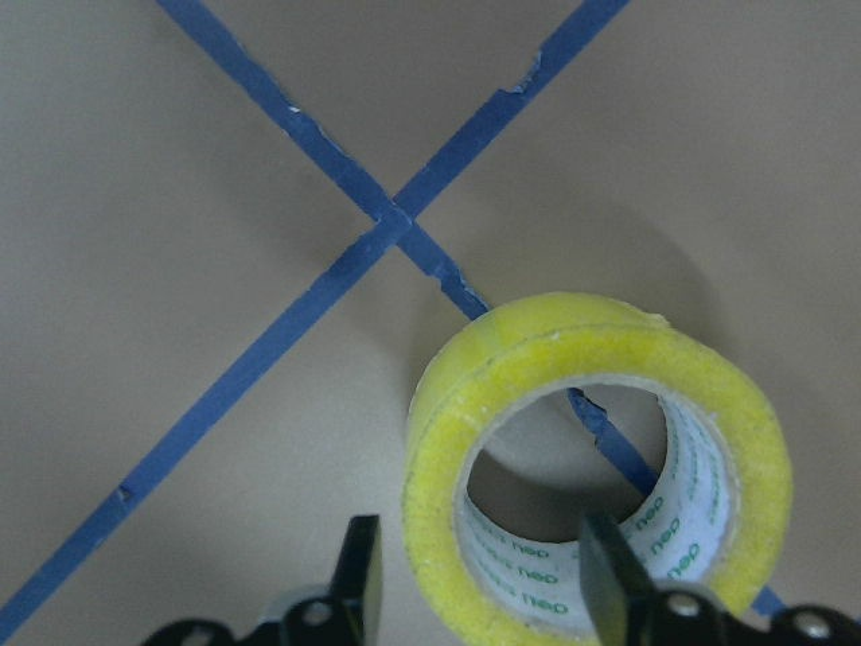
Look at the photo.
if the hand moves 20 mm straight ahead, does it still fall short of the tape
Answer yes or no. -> yes
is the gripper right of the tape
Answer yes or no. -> no
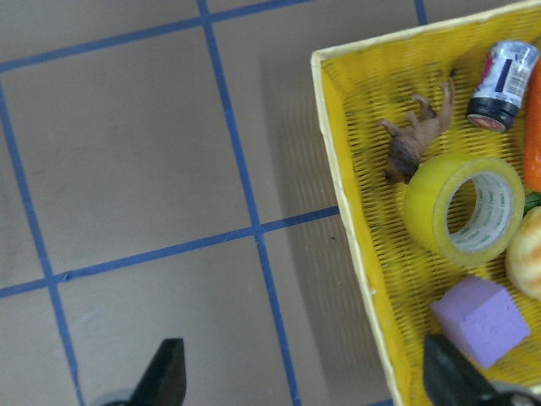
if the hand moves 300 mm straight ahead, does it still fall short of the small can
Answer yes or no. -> no
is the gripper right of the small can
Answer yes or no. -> no
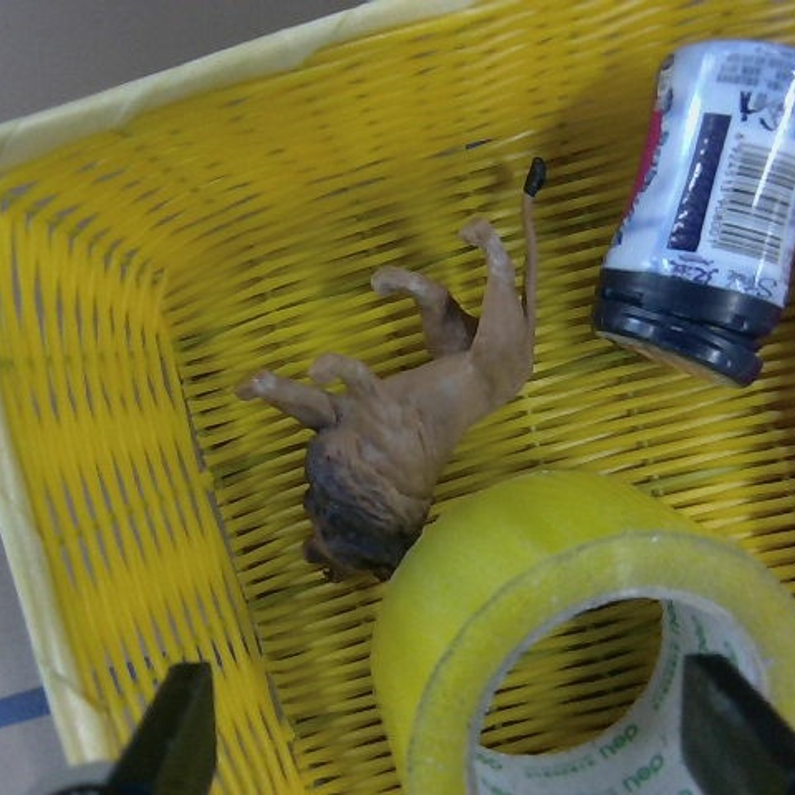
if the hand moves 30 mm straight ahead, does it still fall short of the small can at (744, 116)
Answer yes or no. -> yes
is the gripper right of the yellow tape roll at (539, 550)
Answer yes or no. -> no
